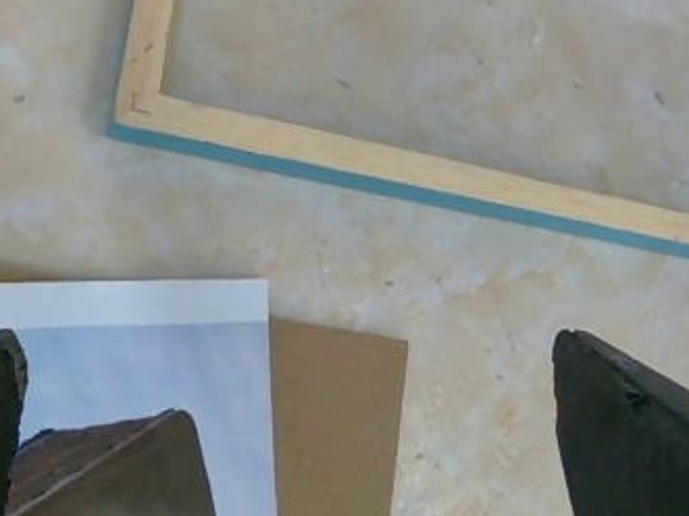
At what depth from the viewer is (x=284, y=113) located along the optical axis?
1.189 ft

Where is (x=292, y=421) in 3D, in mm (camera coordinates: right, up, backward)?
(-20, -61, -340)

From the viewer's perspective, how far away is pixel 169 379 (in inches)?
12.81

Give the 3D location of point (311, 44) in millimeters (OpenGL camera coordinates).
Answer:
(-14, 89, -371)

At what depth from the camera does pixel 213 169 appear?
34.9cm

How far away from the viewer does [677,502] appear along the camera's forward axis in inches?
4.07

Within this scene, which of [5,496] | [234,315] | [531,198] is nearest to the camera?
[5,496]

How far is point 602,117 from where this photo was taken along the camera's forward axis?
0.415 m

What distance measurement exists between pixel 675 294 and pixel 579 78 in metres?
0.107

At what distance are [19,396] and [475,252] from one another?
0.859 ft

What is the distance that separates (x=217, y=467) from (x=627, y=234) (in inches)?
7.81

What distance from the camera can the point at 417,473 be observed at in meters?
0.358

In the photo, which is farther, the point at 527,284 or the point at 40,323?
the point at 527,284

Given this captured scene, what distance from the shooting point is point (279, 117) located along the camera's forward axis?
1.187 ft

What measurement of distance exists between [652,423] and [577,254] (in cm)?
29.7

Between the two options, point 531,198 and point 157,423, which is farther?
point 531,198

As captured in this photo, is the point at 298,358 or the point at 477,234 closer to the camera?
the point at 298,358

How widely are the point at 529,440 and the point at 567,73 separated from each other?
6.46 inches

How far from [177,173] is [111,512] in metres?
0.127

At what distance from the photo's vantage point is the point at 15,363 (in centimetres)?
14.3

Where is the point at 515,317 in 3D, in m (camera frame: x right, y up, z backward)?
(0.071, -0.025, -0.383)

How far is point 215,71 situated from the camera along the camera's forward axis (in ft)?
1.166

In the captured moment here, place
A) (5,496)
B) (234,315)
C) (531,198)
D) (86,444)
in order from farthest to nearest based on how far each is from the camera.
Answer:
(531,198)
(234,315)
(86,444)
(5,496)
